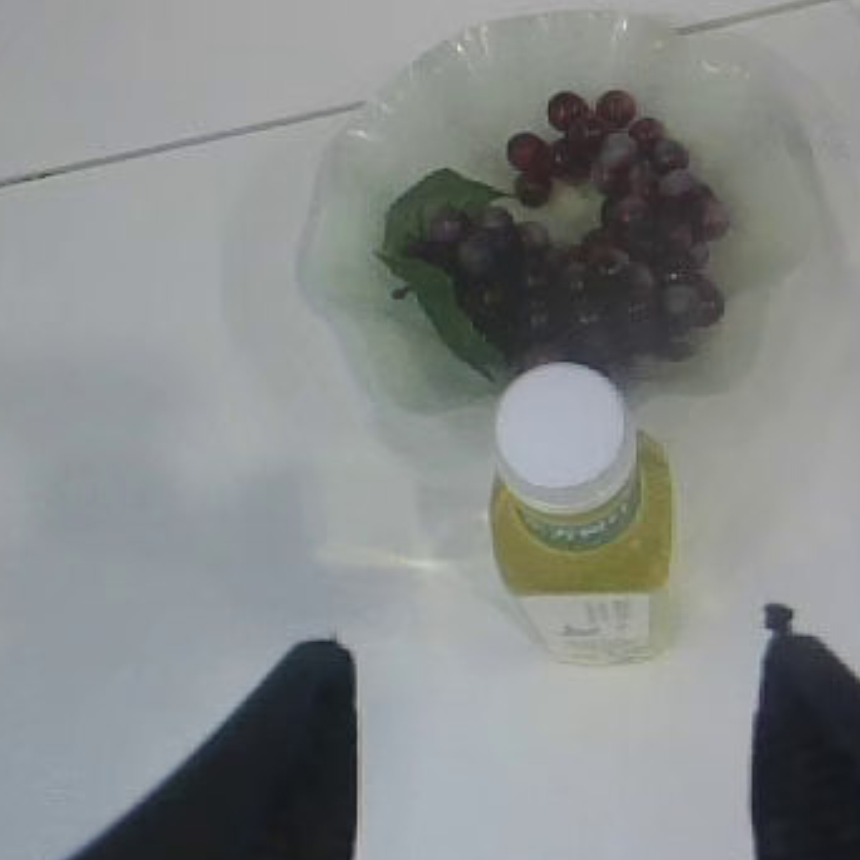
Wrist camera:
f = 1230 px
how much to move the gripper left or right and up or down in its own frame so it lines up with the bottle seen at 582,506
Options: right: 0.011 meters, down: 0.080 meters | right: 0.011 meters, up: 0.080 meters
right: 0.011 meters, down: 0.080 meters
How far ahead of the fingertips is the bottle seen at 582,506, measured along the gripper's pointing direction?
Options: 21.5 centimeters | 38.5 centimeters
21.5 centimeters
